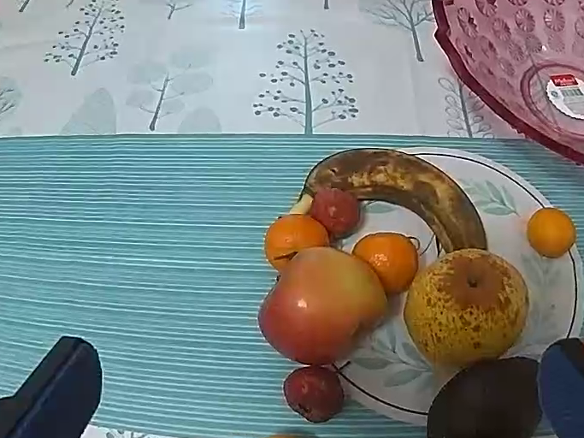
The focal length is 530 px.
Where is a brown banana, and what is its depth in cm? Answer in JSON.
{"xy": [404, 180], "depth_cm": 35.0}
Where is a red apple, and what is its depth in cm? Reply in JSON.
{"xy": [328, 295], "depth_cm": 26.6}
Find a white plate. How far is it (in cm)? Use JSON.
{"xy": [386, 372], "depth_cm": 30.4}
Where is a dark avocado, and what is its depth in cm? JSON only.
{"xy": [486, 415], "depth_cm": 23.9}
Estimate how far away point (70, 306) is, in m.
0.329
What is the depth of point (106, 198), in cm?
37.8
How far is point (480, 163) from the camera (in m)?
0.391
